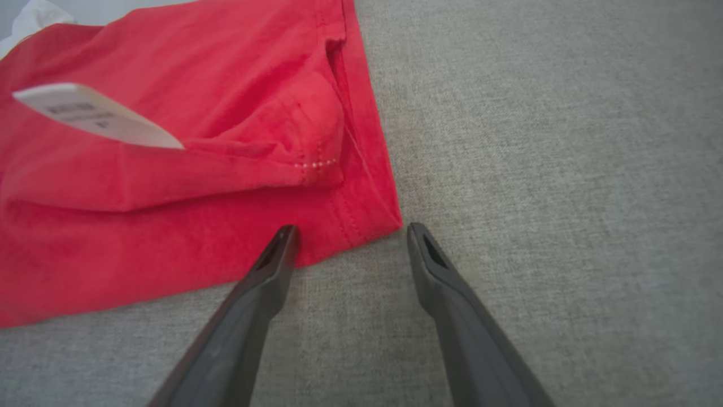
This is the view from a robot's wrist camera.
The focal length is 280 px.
[request] What is the depth value of the spot at <175, 21>? No need to be exact.
[reply] 19 centimetres
[request] What distance separates the spot at <230, 307> from the camera? No need to be exact.
[reply] 7 centimetres
[request] Who is nearer to the camera, the spot at <238, 113> or the spot at <361, 21>?
[reply] The spot at <238, 113>
